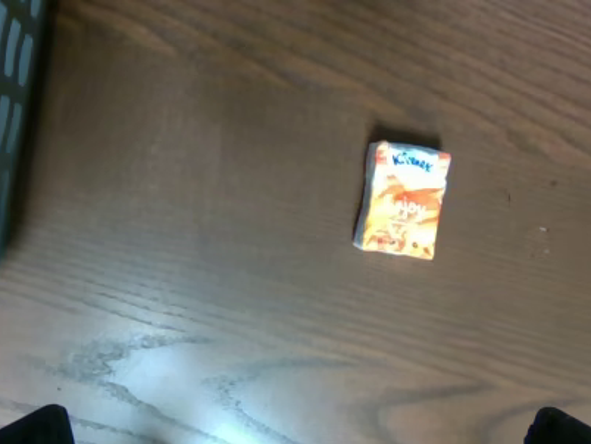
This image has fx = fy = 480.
(1) Would the packet at (407, 168) make it through a 3 cm-wide passage?
Solution: no
(2) distance from camera to the packet at (407, 168) (centimeters)?
Solution: 30.9 cm or so.
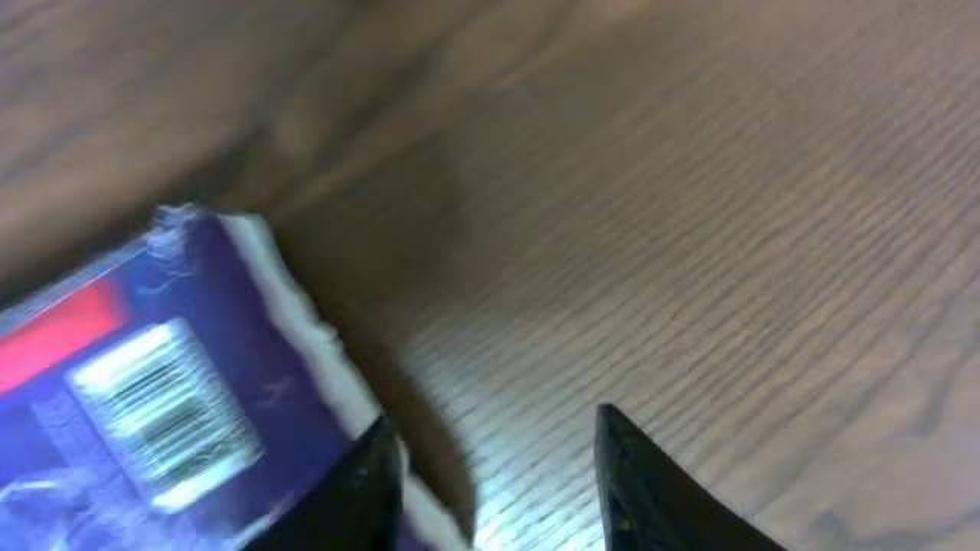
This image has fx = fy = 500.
(3) distance from camera to the barcode at (158, 400) (centimeters)?
Solution: 9.5 cm or so.
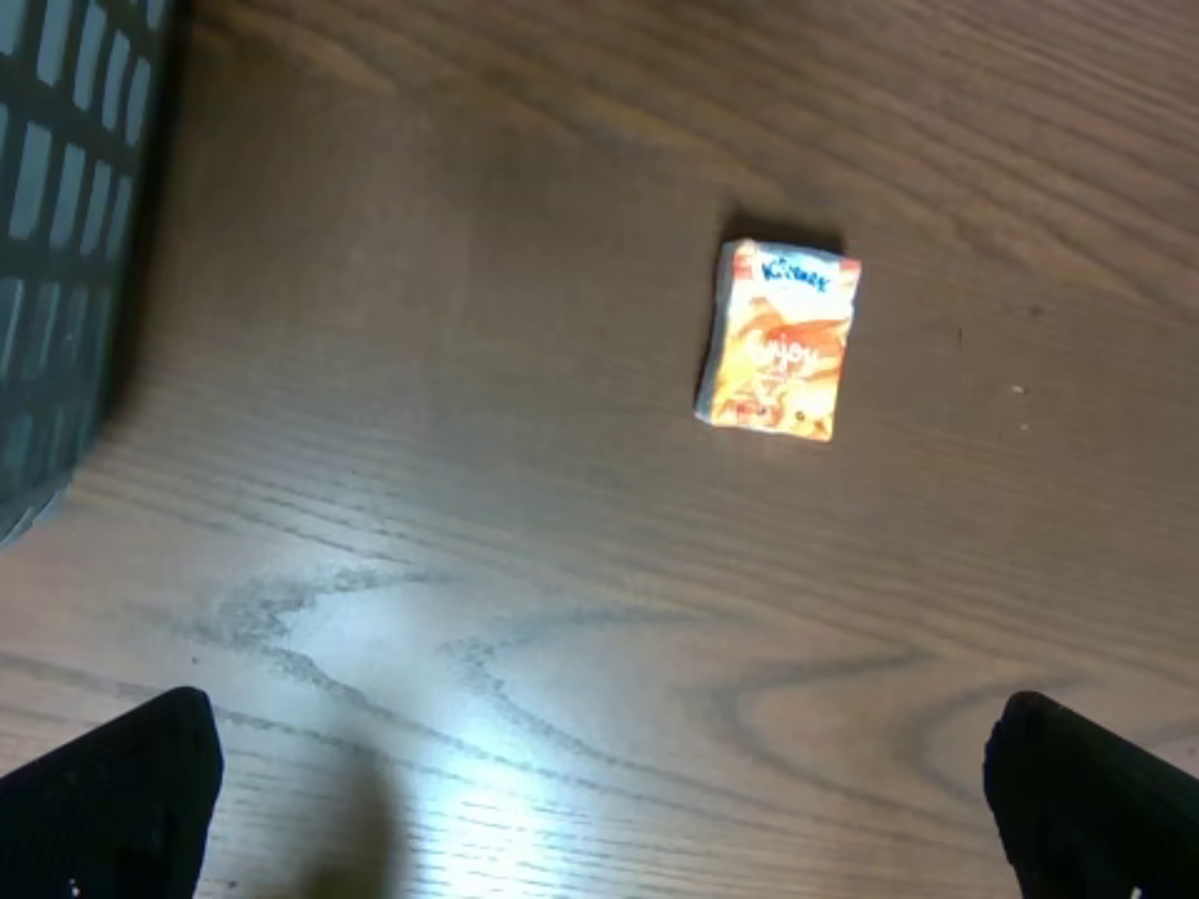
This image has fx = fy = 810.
(4) distance from camera to the packet at (788, 285) (centimeters)?
Solution: 30.9 cm or so.
